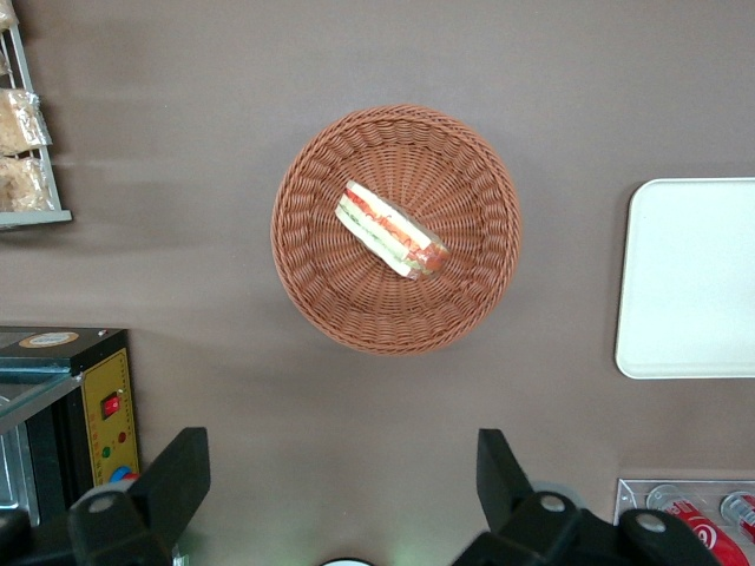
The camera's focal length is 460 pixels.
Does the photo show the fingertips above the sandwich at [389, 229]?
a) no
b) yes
a
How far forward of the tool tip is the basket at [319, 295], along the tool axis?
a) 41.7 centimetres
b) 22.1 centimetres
a
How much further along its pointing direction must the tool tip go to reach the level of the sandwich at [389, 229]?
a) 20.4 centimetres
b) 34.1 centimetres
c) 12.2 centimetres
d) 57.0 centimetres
b
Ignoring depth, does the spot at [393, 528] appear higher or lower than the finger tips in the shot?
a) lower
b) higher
a
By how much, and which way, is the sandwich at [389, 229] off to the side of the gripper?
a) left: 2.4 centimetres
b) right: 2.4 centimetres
b
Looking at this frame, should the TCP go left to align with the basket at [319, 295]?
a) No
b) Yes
b
